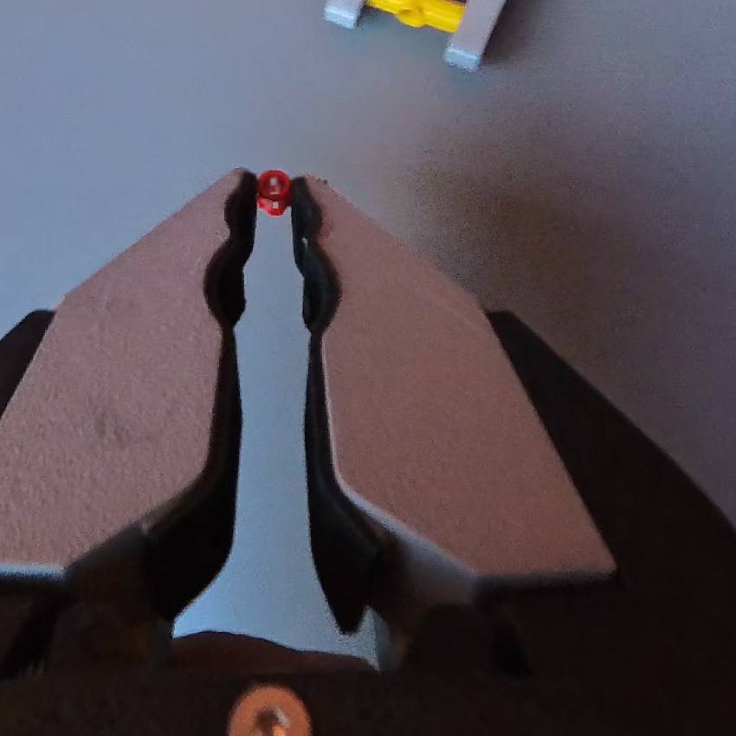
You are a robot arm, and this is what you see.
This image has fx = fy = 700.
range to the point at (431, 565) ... 7.1 centimetres
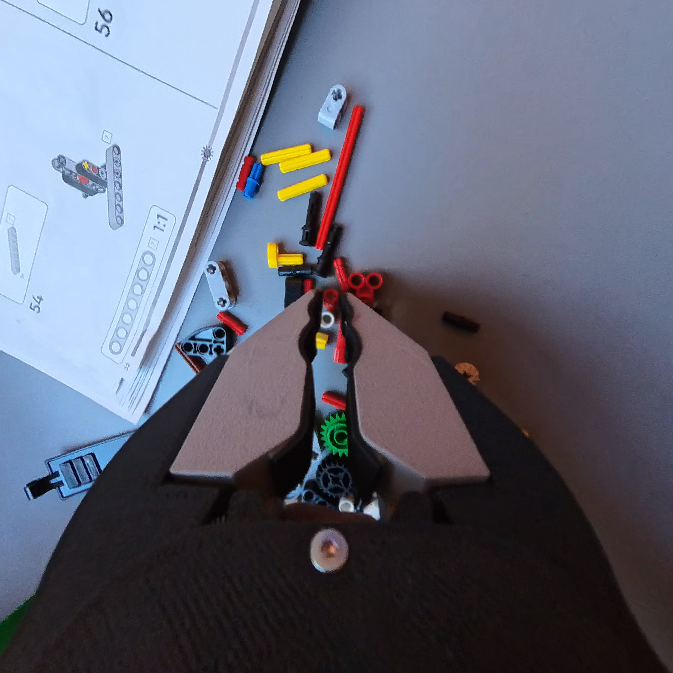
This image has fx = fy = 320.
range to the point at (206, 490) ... 6.3 centimetres
